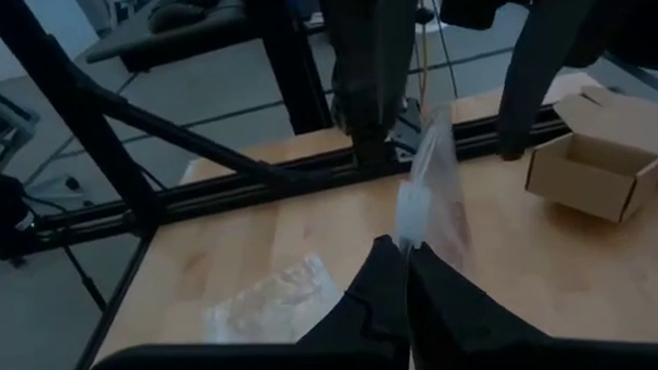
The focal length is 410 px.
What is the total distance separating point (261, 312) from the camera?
0.46 metres

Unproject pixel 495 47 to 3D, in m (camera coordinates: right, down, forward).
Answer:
(1.089, -0.903, 2.598)

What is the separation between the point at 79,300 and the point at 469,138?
1639 mm

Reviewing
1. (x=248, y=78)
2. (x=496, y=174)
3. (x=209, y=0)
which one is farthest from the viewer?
(x=248, y=78)

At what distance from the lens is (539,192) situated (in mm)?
439

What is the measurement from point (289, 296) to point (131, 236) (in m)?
0.36

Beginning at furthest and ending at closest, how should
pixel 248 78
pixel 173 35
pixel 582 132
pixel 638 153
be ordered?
pixel 248 78
pixel 173 35
pixel 582 132
pixel 638 153

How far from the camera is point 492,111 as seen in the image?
64.7 cm

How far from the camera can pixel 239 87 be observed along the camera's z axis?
3.15 m

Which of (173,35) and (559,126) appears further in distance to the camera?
(173,35)

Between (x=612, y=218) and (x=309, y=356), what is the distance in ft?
1.48

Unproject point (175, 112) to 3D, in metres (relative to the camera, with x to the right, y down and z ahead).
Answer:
(-1.111, -0.528, 3.055)

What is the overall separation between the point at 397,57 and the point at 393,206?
0.45 metres

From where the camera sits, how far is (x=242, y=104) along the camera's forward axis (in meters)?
2.86

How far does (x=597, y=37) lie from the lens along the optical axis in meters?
0.13

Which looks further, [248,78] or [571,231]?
[248,78]

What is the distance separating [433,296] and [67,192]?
2.76 metres

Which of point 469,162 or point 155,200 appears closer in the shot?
point 469,162

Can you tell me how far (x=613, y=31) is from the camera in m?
0.13

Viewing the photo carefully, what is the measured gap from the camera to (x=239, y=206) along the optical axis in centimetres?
63.9

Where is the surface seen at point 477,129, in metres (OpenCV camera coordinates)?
(0.227, -0.084, 0.607)

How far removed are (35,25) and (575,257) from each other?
2.147 feet

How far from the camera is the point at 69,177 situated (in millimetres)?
2514
